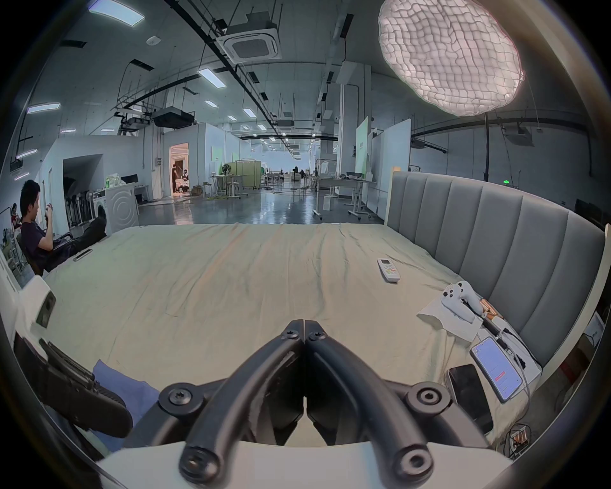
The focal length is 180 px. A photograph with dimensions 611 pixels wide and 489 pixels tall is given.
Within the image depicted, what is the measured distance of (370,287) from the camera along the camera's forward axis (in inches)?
18.99

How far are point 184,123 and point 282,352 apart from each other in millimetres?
8141

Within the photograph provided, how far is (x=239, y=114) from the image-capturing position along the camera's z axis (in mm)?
5855

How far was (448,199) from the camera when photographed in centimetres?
54.9

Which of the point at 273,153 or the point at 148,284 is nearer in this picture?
the point at 148,284

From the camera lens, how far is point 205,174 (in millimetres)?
5825

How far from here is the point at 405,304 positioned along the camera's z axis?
408 millimetres

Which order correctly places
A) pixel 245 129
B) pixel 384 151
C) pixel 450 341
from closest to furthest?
pixel 450 341, pixel 384 151, pixel 245 129

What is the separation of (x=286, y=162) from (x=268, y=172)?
2.676 ft

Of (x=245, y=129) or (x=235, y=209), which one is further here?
(x=245, y=129)

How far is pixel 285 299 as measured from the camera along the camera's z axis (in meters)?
0.430

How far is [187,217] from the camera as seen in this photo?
3352 mm

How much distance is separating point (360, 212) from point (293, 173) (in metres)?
3.761

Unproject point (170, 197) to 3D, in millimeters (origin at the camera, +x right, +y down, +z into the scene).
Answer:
(-5444, -1910, 5778)

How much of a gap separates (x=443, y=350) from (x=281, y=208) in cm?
396.2

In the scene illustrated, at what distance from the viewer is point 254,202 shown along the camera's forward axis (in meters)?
4.572

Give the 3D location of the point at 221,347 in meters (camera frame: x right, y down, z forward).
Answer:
(-0.159, 0.193, 0.281)

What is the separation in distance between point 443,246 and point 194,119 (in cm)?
838.1

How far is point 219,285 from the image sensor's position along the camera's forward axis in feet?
1.510

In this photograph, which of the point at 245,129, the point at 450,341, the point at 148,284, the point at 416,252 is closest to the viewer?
the point at 450,341

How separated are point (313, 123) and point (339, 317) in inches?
308.72

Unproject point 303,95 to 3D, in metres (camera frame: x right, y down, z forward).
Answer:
(-0.081, -6.124, 5.789)

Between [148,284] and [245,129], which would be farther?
[245,129]
